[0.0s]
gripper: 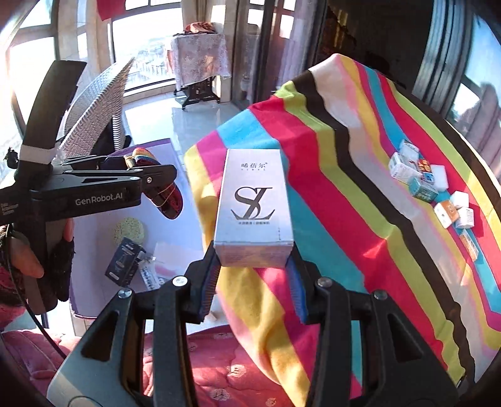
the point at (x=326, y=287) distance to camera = 71 millimetres
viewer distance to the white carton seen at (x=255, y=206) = 110 millimetres
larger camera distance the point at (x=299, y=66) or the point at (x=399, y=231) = The point at (x=299, y=66)
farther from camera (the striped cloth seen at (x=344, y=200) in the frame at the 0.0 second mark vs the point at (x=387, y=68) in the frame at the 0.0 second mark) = The point at (x=387, y=68) in the frame at the 0.0 second mark
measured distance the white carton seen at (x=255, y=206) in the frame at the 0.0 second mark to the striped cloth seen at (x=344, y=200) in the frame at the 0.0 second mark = 192 millimetres
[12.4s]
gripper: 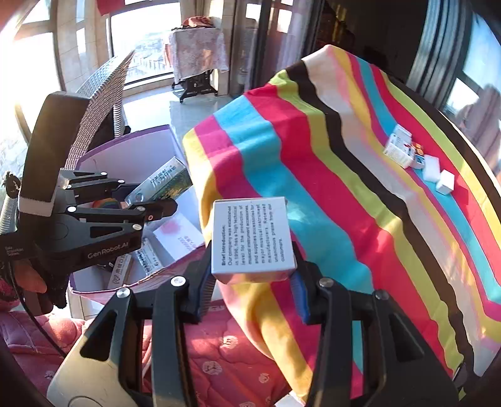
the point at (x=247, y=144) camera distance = 252 millimetres
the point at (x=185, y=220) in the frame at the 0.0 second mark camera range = 362 millimetres
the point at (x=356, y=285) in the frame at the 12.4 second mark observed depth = 166 millimetres
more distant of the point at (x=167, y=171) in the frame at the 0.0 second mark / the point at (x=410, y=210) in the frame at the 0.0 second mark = The point at (x=410, y=210) in the frame at the 0.0 second mark
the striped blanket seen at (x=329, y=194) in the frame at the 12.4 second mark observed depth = 248 millimetres
